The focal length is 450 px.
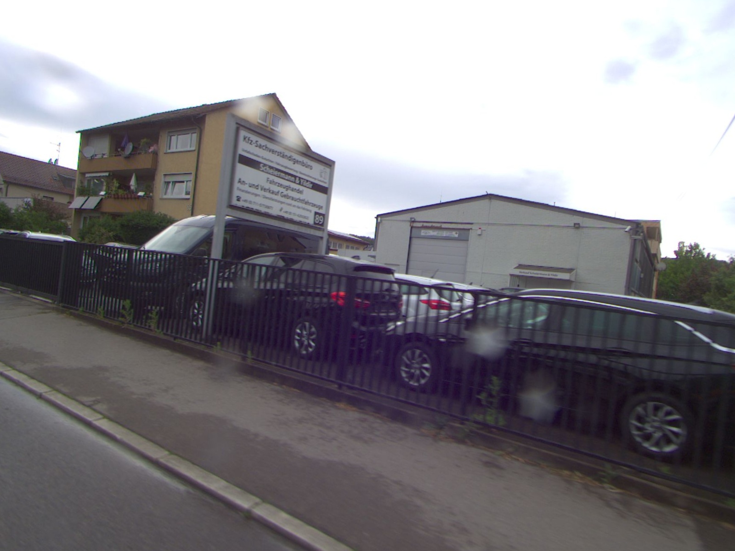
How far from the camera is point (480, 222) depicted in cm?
2608

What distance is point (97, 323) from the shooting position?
812 cm

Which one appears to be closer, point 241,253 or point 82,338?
point 82,338

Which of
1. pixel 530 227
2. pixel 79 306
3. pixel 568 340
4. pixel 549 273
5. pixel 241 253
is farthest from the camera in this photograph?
pixel 530 227

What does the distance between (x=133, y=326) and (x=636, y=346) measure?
7.33 meters

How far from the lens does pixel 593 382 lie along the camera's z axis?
4.39 metres

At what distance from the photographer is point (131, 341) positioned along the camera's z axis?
7201 mm

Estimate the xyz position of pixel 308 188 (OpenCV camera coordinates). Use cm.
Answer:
(-117, -167, 918)

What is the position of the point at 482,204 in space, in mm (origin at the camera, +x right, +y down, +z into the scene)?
(6687, -3985, 26132)

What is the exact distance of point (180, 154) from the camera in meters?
28.2

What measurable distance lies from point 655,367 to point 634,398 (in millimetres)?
1087

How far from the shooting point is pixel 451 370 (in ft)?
17.6

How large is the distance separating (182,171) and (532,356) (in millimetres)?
27867

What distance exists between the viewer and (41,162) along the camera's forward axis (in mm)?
57470

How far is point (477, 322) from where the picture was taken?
14.5ft

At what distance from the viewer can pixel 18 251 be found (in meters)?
11.2

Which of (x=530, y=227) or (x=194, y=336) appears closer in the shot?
(x=194, y=336)

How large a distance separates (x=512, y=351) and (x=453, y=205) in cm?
2295

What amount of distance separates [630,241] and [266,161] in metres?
19.9

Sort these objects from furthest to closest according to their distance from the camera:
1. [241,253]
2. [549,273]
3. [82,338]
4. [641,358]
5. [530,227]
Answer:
[530,227] > [549,273] > [241,253] > [82,338] > [641,358]

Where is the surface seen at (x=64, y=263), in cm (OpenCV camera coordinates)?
(-590, -23, 908)

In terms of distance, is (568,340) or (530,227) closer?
(568,340)

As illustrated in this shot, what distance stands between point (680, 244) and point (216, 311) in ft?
258
